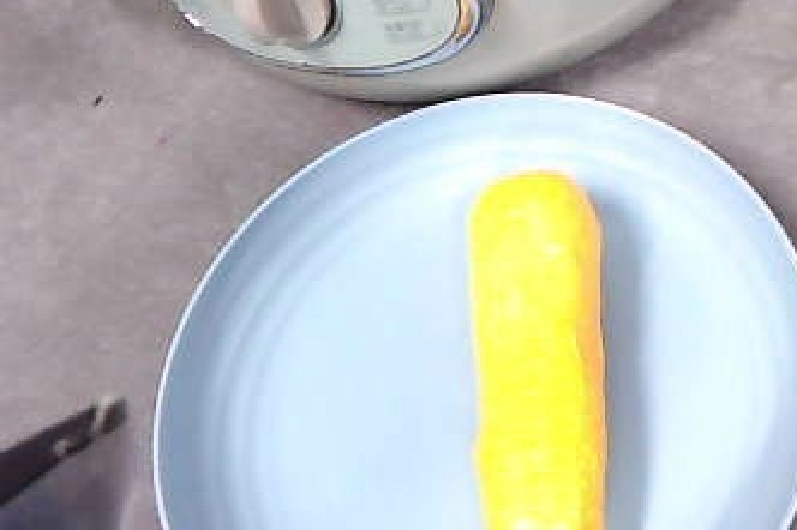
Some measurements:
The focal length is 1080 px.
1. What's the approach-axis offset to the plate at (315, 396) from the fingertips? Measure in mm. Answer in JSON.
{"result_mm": 187}
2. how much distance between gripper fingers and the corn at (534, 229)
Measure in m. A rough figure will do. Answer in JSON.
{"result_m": 0.19}
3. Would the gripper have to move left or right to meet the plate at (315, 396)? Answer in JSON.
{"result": "left"}
